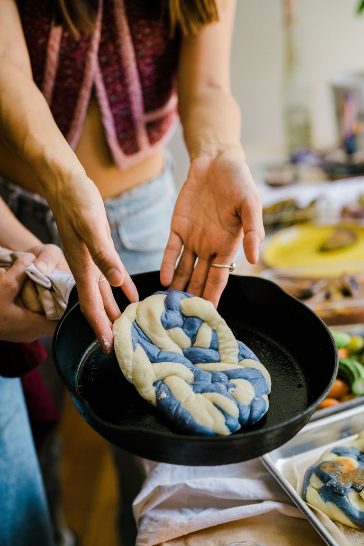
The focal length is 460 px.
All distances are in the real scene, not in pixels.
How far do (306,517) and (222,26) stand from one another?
972 mm

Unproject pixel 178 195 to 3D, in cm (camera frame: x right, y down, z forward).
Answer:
(-1, -15, 88)

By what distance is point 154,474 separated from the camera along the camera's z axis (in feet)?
2.45

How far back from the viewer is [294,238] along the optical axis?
4.89 ft

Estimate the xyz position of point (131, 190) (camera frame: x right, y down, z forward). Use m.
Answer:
(-0.12, -0.20, 1.12)

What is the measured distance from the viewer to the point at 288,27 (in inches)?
80.4

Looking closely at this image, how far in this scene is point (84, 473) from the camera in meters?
1.80

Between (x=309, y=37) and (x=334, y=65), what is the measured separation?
0.74ft

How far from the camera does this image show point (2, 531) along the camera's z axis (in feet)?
2.96

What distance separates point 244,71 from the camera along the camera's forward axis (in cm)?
268

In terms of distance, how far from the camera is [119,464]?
1.52m

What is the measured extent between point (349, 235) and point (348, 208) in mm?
165

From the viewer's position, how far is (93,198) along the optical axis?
0.60 m

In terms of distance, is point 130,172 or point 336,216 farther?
point 336,216

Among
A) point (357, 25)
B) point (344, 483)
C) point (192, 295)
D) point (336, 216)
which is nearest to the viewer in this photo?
point (344, 483)

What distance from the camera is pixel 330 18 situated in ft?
8.28

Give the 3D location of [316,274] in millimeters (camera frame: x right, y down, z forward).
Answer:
(363, 3, 1250)

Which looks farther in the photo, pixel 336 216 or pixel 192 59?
pixel 336 216

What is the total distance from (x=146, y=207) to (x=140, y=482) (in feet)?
2.60

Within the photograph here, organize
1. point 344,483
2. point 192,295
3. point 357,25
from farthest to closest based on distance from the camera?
point 357,25
point 192,295
point 344,483

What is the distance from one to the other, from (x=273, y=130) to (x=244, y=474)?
8.21 ft

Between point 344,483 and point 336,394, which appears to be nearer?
point 344,483

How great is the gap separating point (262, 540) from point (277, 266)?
83cm
